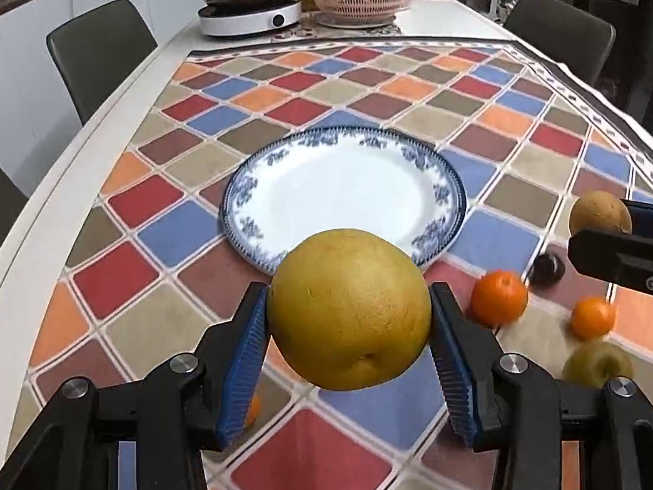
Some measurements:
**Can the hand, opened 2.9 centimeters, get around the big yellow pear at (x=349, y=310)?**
no

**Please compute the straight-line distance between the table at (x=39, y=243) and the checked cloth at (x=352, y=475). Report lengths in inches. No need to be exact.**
14 inches

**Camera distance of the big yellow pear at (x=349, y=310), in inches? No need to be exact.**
4 inches

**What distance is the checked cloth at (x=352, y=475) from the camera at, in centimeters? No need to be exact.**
17 centimeters

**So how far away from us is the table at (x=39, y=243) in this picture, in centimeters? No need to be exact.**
30 centimeters

